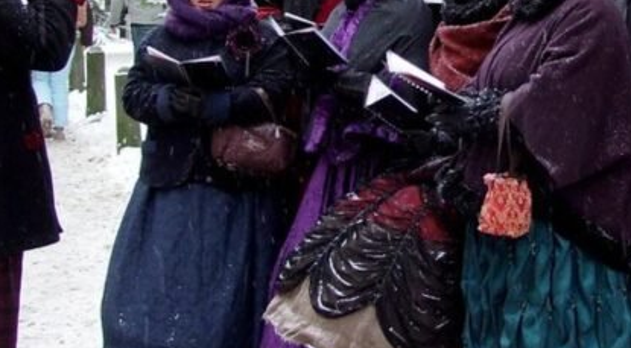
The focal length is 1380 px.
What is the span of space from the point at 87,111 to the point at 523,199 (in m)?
11.9

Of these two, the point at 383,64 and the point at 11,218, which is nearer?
the point at 11,218

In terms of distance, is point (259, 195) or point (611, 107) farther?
point (259, 195)

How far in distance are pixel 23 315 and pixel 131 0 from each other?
883 cm

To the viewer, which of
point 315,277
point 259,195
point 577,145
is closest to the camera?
point 577,145

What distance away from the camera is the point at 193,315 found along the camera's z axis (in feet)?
17.9

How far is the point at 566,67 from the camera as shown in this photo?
3857 millimetres

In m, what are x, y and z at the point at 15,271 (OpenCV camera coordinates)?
(-0.92, 0.30, 4.30)

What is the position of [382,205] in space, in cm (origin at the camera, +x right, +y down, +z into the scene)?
(23, 11, 469)

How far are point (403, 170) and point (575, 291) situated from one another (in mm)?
1033

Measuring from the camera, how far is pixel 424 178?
4723 millimetres

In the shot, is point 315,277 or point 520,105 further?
point 315,277

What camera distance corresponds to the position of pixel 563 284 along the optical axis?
13.2 feet

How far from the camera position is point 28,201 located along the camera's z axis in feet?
13.8

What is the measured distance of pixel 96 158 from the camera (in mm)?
12620

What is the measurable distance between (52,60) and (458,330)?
1560 mm

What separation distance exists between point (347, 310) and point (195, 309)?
114 centimetres

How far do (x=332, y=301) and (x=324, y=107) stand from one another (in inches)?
39.5

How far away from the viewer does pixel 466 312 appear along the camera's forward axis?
4.40 meters

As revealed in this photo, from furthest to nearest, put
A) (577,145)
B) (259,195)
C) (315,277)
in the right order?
(259,195), (315,277), (577,145)

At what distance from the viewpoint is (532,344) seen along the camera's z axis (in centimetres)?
403

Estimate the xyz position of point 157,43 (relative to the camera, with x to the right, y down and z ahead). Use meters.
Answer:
(-0.64, -0.53, 5.56)

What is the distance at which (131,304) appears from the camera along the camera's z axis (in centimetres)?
553
